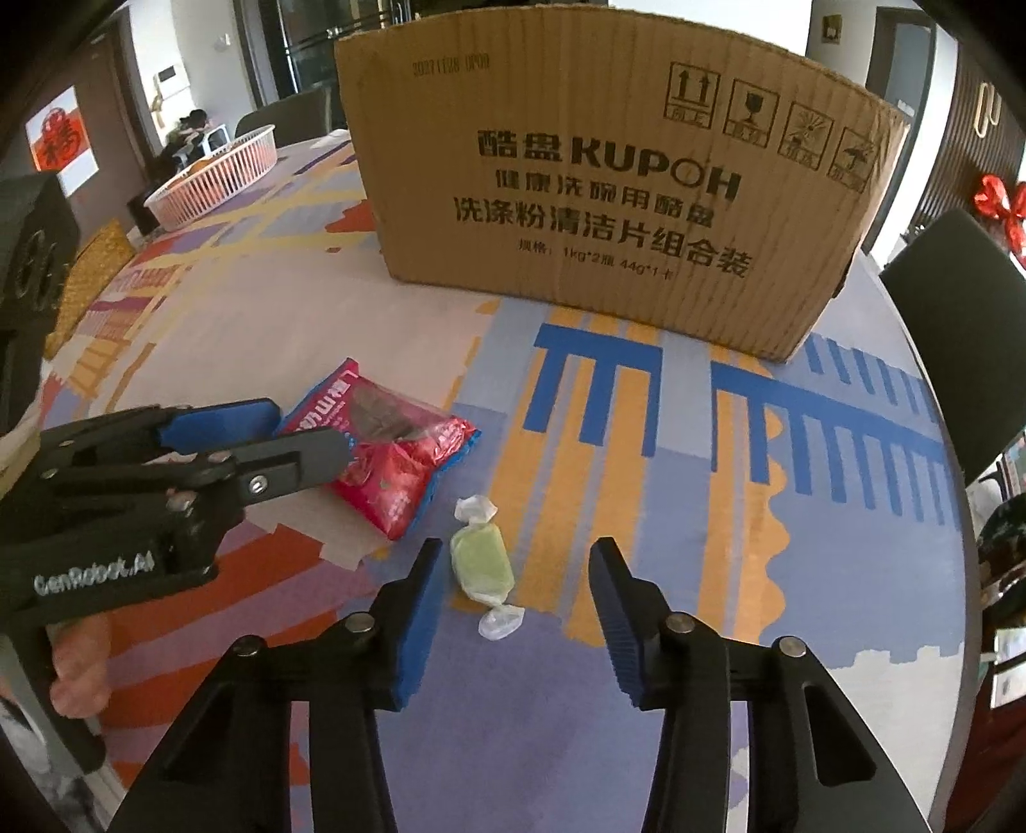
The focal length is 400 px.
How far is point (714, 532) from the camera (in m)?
0.135
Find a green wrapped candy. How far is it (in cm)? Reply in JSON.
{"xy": [483, 562], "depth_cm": 12.4}
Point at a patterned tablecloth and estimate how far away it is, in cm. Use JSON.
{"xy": [270, 321], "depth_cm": 20.9}
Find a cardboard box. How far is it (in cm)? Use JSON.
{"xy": [616, 180], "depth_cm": 12.5}
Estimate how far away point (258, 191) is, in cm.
37.2
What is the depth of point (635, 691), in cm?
6.5
